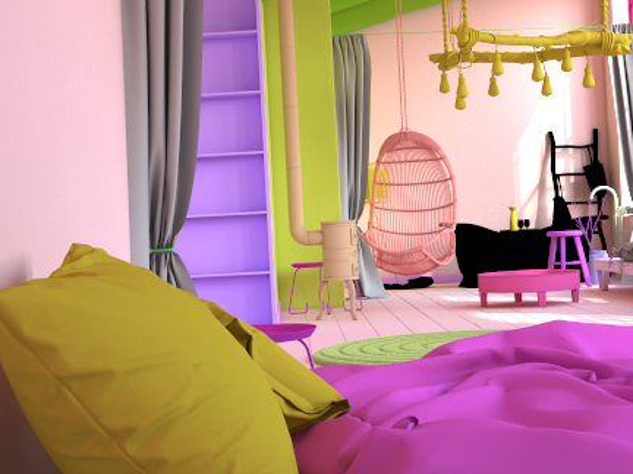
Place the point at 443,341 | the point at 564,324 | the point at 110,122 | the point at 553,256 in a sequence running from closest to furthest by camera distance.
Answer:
1. the point at 564,324
2. the point at 110,122
3. the point at 443,341
4. the point at 553,256

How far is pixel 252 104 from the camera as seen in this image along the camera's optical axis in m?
10.3

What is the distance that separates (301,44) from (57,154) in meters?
8.66

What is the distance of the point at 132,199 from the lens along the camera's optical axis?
17.8 feet

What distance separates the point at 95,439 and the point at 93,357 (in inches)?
5.9

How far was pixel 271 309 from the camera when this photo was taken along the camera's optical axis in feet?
34.0

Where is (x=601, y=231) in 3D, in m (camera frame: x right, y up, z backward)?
(3.31, 0.06, -15.32)

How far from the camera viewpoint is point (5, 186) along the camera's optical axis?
3065mm

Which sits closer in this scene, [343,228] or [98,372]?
[98,372]

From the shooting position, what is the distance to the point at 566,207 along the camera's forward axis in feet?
50.3

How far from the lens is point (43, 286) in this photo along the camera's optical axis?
2402 mm

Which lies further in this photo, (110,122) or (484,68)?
(484,68)

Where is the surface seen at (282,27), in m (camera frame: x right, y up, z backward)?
(-0.29, 1.75, -10.85)

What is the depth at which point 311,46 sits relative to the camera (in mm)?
12290

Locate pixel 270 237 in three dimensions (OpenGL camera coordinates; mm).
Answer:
(-362, -6, -10119)

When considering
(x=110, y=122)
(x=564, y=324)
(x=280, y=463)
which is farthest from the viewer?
(x=110, y=122)

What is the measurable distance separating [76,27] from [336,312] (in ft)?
25.2

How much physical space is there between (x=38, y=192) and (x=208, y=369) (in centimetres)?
118

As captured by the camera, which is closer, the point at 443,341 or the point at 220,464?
the point at 220,464

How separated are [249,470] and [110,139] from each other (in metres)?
2.76

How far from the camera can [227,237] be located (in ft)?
33.9

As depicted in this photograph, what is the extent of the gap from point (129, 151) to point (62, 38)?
1487 mm

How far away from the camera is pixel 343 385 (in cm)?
345
